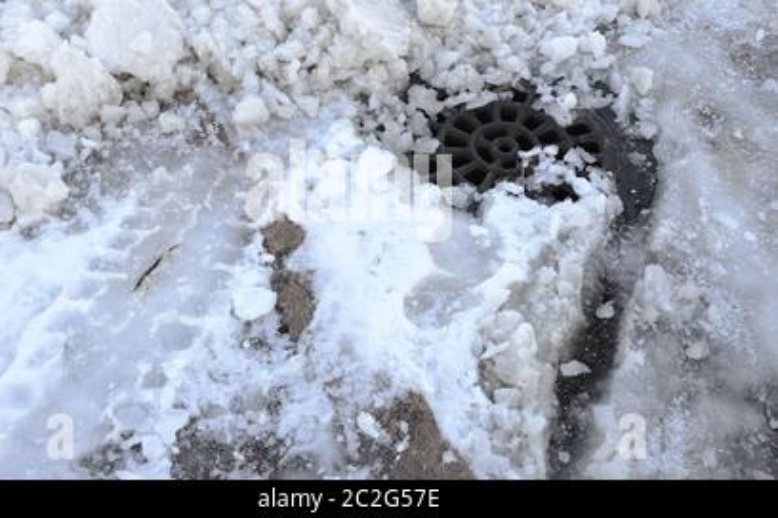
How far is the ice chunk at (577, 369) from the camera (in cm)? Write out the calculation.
Edges: (560, 373), (589, 366)
Actual span ≈ 9.4 cm
Span in pixels = sqrt((589 - 560)^2 + (373 - 366)^2) = 30 px
Focal length ≈ 1010 px
Distance = focal length * actual span / span in pixels = 1010 * 9.4 / 30 = 316.5 cm
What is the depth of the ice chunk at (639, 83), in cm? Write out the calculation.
Edges: (642, 66), (642, 96)
Actual span ≈ 11.5 cm
Span in pixels = 96 - 66 = 30 px
Distance = focal length * actual span / span in pixels = 1010 * 11.5 / 30 = 387.2 cm
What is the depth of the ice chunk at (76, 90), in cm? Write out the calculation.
Edges: (59, 45), (117, 105)
Actual span ≈ 29.6 cm
Span in pixels = sqrt((117 - 59)^2 + (105 - 45)^2) = 83 px
Distance = focal length * actual span / span in pixels = 1010 * 29.6 / 83 = 360.2 cm
